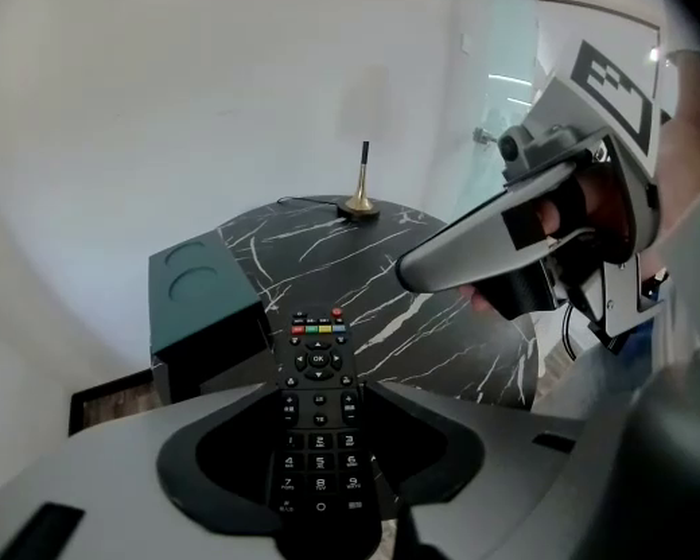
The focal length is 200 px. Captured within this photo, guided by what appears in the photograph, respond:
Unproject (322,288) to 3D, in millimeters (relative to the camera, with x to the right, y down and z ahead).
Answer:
(-49, 16, 361)

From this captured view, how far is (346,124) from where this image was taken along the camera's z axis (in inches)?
17.80

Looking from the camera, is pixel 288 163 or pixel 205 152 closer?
pixel 205 152

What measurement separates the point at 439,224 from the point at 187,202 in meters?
0.77

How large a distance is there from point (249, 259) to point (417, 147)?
88.1cm

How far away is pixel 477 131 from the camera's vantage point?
0.88m

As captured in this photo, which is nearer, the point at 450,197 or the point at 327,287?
the point at 327,287

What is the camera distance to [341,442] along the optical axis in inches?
3.22

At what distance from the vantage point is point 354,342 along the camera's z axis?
29.2 centimetres

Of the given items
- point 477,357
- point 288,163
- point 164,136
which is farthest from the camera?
point 288,163

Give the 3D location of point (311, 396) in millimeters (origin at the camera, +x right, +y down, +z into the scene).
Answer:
(-19, 61, 96)

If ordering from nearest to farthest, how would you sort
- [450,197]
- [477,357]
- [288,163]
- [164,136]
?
1. [477,357]
2. [164,136]
3. [288,163]
4. [450,197]

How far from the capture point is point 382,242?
0.49 m

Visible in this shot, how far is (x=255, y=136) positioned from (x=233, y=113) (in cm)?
8.9

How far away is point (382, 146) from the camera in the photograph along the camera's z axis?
0.73 metres

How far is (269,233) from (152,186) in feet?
1.24

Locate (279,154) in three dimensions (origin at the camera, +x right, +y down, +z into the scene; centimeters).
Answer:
(-20.8, -39.3, 54.4)

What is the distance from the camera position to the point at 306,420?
0.288 ft

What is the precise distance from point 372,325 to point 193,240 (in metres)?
0.38

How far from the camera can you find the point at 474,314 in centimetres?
35.3

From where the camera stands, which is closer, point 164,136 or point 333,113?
point 164,136

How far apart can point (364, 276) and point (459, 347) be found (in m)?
0.21

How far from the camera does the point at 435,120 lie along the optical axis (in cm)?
77.8
